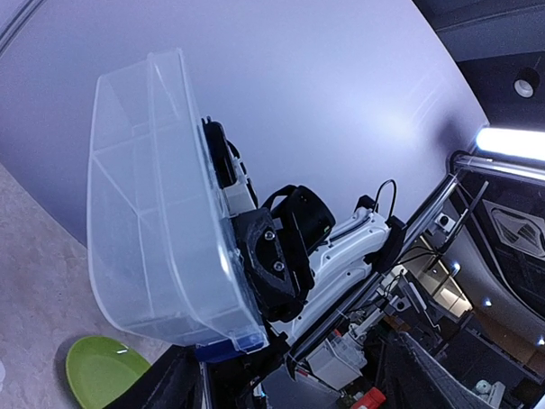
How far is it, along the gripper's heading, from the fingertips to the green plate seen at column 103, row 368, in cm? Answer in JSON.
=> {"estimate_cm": 11.7}
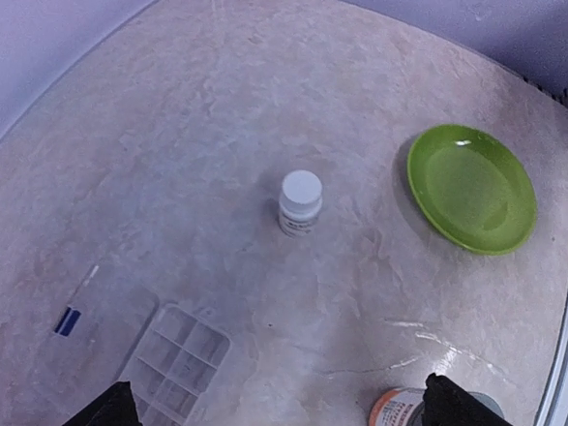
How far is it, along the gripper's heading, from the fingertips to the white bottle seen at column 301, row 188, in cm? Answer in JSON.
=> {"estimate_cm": 17.1}
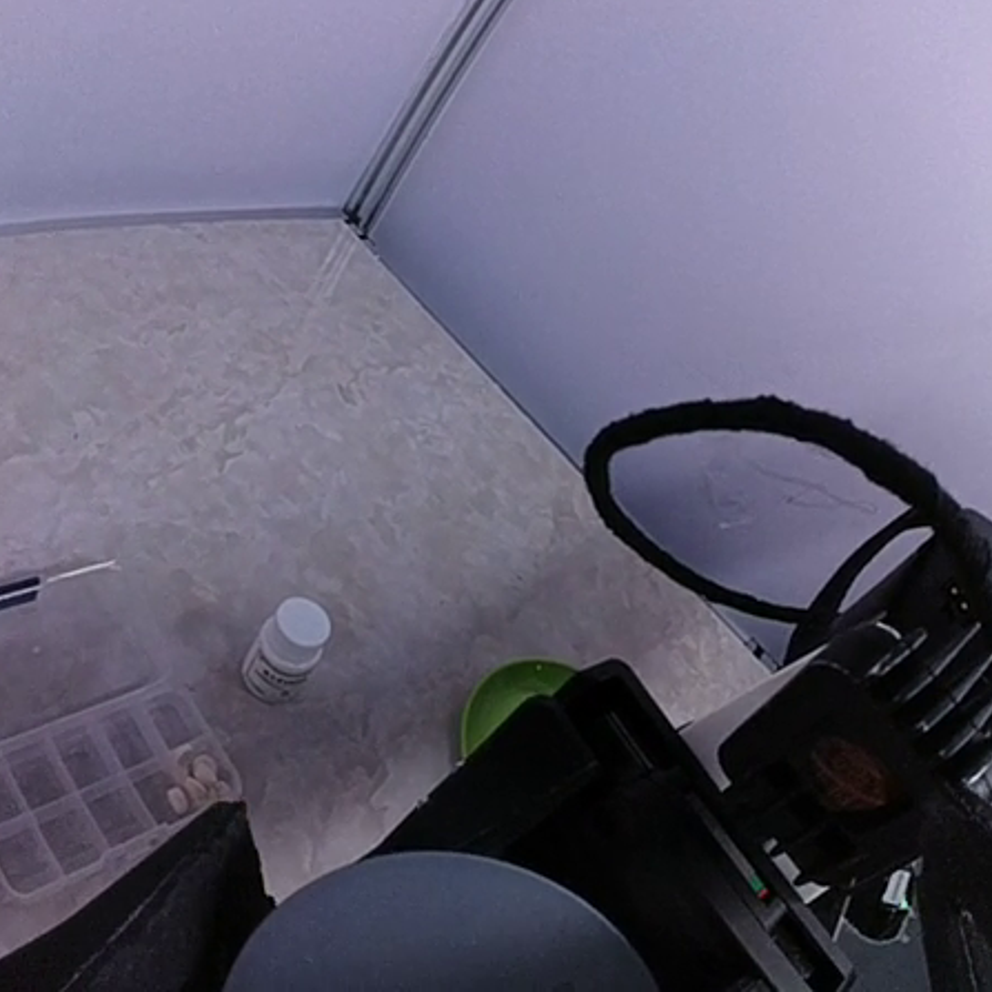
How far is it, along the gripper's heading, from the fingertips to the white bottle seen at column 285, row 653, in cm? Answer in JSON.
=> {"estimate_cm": 21.7}
